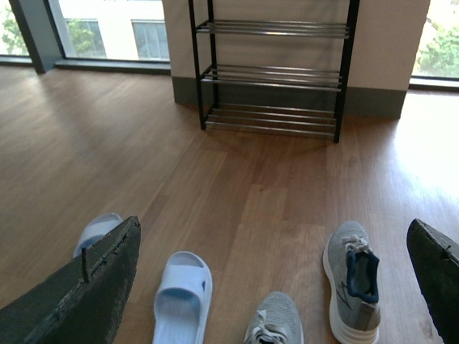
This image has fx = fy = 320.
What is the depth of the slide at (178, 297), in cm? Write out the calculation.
Physical size ≈ 10.1 cm
Edges: (155, 297), (210, 299)
Size in the image = sqrt((210 - 155)^2 + (299 - 297)^2) = 55 px
Distance = focal length * physical size / size in the image = 320 * 10.1 / 55 = 58.8 cm
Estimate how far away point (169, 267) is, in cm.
62.3
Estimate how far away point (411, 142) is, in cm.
110.2
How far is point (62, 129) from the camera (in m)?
1.208
